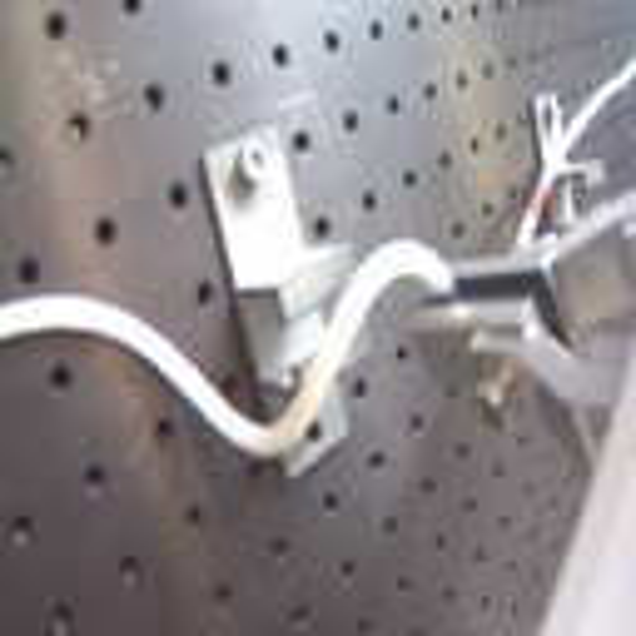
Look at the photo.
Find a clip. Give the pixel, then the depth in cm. (275, 250), 17 cm
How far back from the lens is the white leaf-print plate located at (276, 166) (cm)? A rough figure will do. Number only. not found
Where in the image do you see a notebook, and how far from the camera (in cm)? not in this picture
